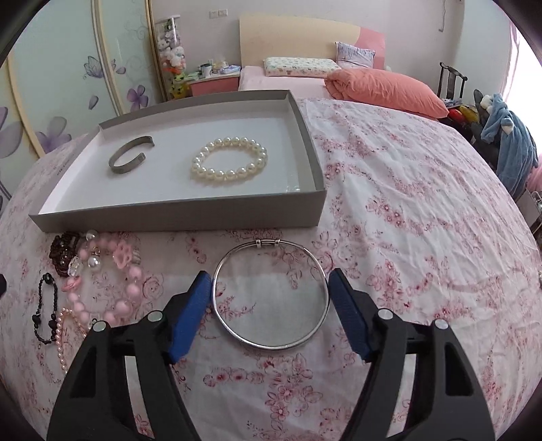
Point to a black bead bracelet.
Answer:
(46, 312)

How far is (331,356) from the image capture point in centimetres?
9.2

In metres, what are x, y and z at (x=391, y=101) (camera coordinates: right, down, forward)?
(0.622, -0.614, 0.822)

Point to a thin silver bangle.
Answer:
(271, 344)

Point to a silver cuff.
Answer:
[130,158]

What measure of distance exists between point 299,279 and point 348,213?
6.6 cm

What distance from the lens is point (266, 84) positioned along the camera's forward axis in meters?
1.222

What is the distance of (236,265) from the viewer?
0.419 feet

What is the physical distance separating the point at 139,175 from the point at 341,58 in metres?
2.113

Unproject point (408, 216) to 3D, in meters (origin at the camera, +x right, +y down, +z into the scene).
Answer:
(0.116, -0.003, 0.150)

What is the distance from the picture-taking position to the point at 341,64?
4.731ft

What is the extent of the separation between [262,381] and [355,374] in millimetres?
50

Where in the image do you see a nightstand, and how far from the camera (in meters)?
(213,83), 1.495 meters

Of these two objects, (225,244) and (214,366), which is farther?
(225,244)

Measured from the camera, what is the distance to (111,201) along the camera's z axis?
0.164 m

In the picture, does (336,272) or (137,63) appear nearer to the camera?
(336,272)

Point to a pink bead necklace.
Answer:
[119,299]

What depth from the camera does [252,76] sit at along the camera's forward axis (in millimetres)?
1378

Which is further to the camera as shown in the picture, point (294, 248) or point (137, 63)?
point (137, 63)

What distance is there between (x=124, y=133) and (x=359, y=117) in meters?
0.366

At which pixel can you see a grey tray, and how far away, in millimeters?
(180, 217), 127 millimeters

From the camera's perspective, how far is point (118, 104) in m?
1.045

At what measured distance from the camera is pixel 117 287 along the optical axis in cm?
11.4
